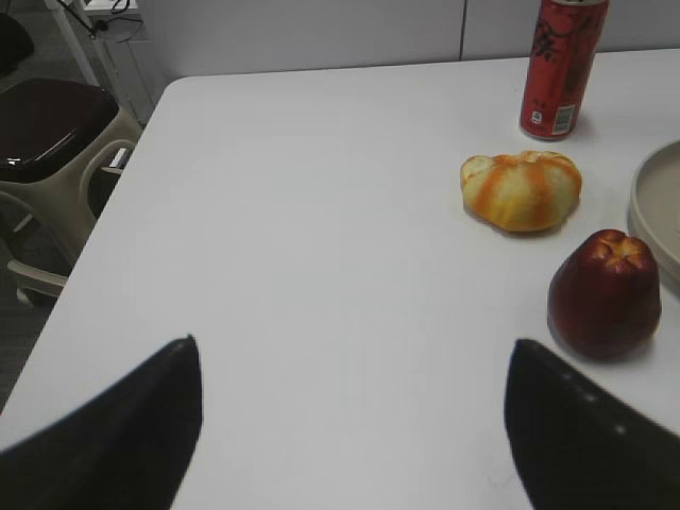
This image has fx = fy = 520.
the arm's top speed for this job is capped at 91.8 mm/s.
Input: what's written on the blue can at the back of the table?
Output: the can at the back is red, not blue, and it has dark characters on it.
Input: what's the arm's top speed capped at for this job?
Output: it's capped at 91.8 mm/s.
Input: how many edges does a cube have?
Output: a cube has 12 edges.
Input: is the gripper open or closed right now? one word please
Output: open
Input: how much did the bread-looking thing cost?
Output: can't tell from a photo
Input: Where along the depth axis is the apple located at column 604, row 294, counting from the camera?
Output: about 0.329m
